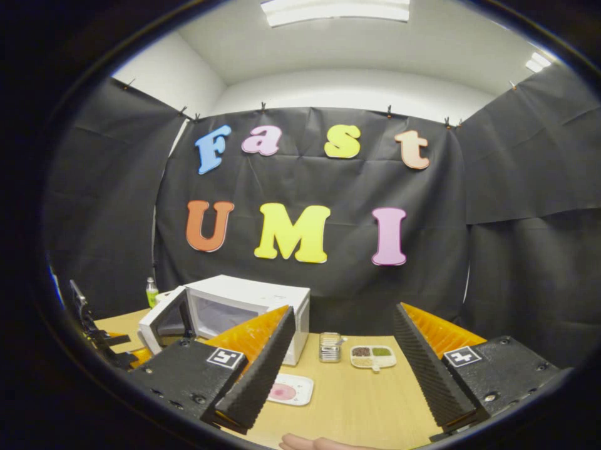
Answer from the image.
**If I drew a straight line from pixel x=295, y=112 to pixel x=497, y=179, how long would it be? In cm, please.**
They're about 119.9 cm apart.

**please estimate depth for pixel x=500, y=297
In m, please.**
0.483 m or so.

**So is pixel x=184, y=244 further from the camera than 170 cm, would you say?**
No.

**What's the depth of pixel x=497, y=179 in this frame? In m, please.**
Roughly 0.581 m.

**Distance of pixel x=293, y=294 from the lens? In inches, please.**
Looks like 29.0 in.

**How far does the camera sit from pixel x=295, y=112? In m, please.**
It's roughly 1.068 m from the lens.

